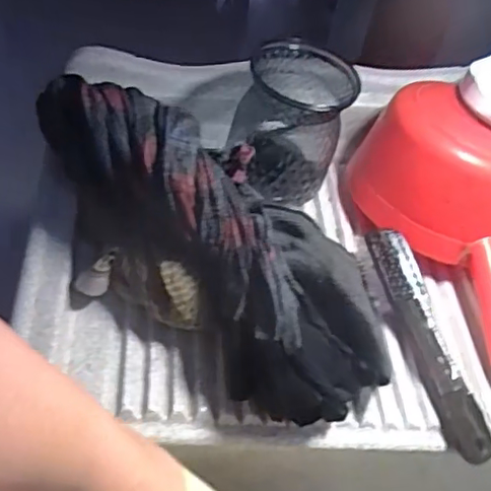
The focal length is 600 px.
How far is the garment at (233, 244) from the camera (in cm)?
46.4
